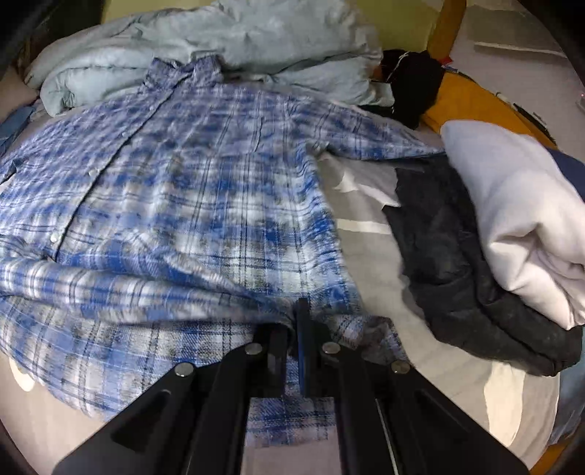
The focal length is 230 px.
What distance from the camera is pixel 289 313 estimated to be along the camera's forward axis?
116mm

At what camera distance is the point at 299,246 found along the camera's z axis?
0.157 m

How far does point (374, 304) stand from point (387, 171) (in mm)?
188

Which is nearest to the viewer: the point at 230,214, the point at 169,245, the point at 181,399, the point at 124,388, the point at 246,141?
the point at 181,399

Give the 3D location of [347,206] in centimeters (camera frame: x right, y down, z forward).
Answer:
(5.0, -3.6, 19.2)

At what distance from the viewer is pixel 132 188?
0.166 metres

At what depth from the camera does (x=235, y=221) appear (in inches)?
6.35

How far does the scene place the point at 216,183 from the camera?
18.4 cm

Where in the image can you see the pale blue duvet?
(234, 40)

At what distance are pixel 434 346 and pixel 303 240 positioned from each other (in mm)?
126

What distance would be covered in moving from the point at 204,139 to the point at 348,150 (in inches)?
6.98

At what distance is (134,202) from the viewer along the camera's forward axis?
15.6cm

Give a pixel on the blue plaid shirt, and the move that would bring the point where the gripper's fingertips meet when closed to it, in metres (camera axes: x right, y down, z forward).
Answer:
(205,205), offset (-0.068, -0.070, 0.037)

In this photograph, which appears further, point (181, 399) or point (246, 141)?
point (246, 141)

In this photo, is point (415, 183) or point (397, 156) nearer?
point (415, 183)

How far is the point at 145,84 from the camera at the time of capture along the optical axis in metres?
0.339

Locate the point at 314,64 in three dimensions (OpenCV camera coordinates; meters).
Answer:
(0.058, -0.440, 0.405)

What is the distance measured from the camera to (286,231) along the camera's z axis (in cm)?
16.4

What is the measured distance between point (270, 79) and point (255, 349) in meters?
0.584
